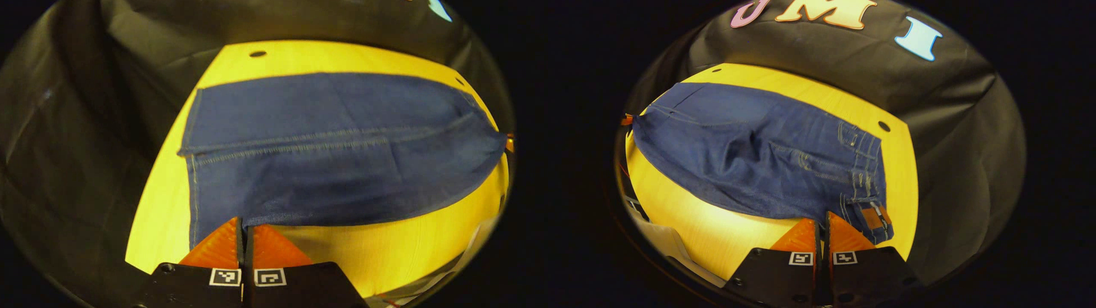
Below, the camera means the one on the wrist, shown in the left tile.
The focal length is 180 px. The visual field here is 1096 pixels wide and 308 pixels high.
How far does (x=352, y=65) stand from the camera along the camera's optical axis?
0.296 meters

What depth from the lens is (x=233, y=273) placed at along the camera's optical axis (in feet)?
0.192

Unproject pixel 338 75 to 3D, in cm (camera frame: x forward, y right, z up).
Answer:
(25.6, 11.2, 14.2)

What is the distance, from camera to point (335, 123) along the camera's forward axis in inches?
7.69

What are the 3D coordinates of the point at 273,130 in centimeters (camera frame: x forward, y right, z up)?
(19.5, 0.0, 2.9)

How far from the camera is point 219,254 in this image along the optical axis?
7.8 centimetres

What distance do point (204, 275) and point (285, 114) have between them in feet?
0.641

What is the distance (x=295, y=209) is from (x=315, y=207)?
0.056ft

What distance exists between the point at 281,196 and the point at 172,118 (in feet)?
2.030

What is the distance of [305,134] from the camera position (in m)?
0.188

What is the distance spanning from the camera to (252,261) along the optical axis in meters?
0.074

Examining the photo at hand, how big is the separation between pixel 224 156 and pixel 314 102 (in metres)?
0.136

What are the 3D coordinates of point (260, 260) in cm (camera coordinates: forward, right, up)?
(7.6, -0.5, -6.1)

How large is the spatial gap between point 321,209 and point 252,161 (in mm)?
84

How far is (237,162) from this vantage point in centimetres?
17.6

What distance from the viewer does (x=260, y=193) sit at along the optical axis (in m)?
0.156

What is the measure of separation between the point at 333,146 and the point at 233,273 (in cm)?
15.5

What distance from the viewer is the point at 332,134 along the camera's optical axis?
0.186 meters
